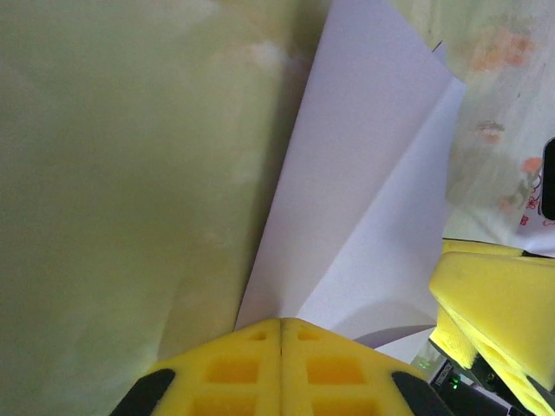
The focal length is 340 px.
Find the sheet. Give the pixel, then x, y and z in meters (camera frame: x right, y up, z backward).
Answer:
[373, 199], at (0.030, 0.003, -0.108)

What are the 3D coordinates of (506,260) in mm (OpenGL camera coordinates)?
(69, -16, -102)

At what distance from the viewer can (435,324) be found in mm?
155

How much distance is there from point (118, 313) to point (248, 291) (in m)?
0.030

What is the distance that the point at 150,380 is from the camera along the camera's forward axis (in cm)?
6.1

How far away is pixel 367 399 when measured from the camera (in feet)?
0.190

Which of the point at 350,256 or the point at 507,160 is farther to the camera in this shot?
the point at 507,160

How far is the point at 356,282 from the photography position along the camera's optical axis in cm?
11.8

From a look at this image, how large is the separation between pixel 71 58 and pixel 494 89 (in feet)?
0.668

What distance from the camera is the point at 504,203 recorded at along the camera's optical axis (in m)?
0.339

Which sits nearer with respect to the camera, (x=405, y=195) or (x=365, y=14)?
(x=365, y=14)

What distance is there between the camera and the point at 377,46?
0.084 m

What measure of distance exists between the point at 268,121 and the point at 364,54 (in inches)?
1.31

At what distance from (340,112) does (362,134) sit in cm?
1.3

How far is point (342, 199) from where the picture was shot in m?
0.096

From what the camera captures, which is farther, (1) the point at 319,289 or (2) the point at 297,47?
(1) the point at 319,289

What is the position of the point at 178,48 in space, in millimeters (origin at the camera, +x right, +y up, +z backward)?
(-15, 23, -50)

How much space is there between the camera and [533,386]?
9.7 cm
